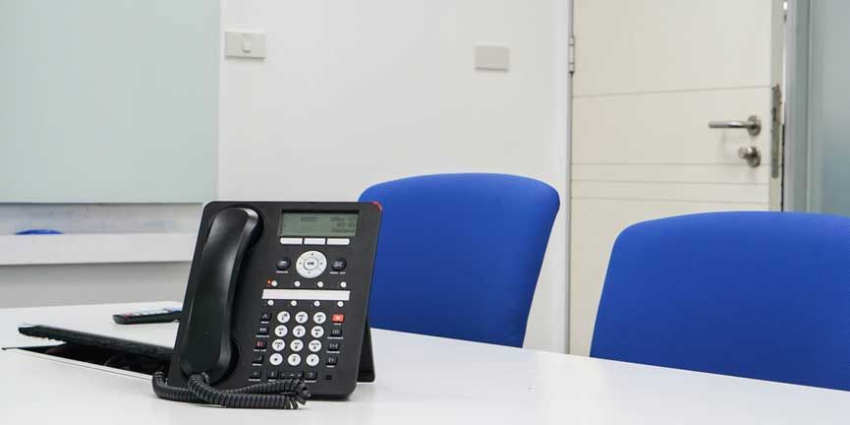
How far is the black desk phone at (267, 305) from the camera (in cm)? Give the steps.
Edge pixels: (154, 376), (375, 375)
Physical size across the view ≈ 22.4 cm
Size in the image = √((375 - 154)² + (376 - 375)²) = 221 px
Focal length ≈ 1100 px
Distance = focal length · physical size / size in the image = 1100 · 22.4 / 221 = 111.5 cm
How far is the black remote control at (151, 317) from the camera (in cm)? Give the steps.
Edge pixels: (113, 319), (181, 314)
Physical size across the view ≈ 10.1 cm
Size in the image = √((181 - 113)² + (319 - 314)²) = 68 px
Distance = focal length · physical size / size in the image = 1100 · 10.1 / 68 = 163.4 cm
